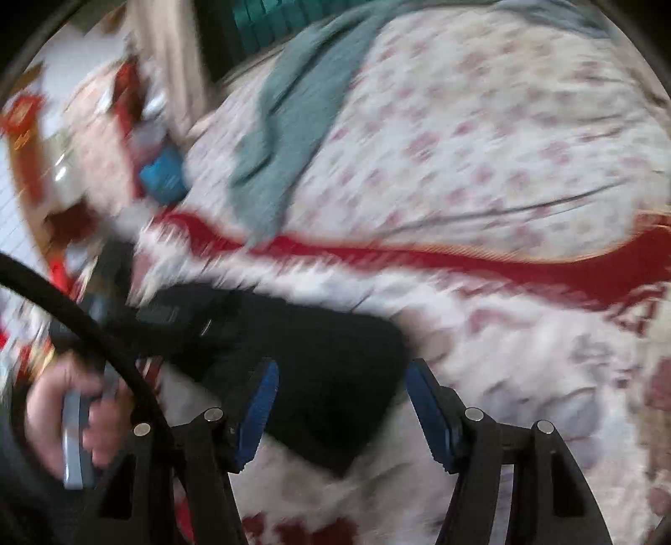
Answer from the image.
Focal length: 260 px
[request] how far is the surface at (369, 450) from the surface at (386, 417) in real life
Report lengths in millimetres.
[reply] 28 mm
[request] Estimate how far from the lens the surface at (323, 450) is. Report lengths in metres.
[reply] 0.156 m
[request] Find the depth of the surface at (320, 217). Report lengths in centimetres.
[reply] 52.8 cm
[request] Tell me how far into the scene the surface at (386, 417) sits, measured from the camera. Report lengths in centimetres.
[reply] 16.9 cm
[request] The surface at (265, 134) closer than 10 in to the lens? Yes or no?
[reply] no
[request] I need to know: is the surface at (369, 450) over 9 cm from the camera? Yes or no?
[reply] yes
